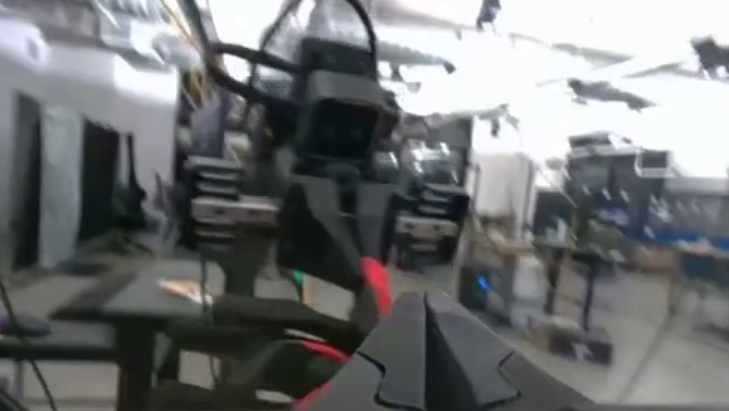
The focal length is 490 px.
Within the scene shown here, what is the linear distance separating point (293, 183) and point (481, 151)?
18.083 feet

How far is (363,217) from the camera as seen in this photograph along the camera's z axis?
285 millimetres

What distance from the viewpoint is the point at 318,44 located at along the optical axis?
0.34 m

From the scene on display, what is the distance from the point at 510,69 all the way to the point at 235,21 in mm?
2877

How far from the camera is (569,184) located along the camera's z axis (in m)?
5.18

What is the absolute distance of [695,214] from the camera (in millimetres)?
4672

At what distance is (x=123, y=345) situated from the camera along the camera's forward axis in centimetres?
109.7

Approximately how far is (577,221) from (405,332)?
5558 mm

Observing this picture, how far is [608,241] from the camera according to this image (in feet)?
16.50

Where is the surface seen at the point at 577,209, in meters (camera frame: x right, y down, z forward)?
(2.295, 0.050, 5.151)

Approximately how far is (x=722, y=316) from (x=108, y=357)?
5.55 m

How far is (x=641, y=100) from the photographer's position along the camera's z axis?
15.850 ft

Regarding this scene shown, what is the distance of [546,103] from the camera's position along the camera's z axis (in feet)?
17.15

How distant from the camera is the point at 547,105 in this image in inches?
205.51

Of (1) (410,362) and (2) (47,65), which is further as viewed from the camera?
(2) (47,65)

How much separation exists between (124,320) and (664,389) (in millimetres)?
4160

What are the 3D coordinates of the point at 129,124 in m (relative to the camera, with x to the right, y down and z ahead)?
(-2.692, -0.918, 5.616)

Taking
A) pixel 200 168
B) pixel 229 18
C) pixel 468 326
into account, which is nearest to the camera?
pixel 468 326

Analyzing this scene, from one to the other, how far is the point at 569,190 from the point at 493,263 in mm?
1166

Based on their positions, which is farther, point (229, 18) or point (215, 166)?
point (229, 18)

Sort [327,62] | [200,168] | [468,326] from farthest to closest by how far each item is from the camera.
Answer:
[327,62] > [200,168] > [468,326]

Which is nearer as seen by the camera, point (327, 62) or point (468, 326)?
point (468, 326)

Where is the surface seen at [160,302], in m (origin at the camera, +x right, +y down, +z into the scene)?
(-0.485, 0.232, 1.148)
